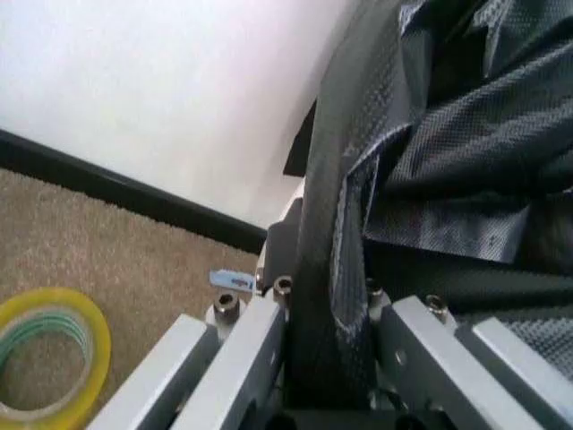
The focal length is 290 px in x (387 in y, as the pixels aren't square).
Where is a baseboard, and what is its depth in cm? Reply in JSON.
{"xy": [27, 157], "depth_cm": 37.8}
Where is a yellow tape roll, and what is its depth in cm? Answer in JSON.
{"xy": [34, 311], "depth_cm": 30.7}
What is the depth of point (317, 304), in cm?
8.9
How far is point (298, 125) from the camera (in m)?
0.39
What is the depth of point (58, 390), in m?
0.32
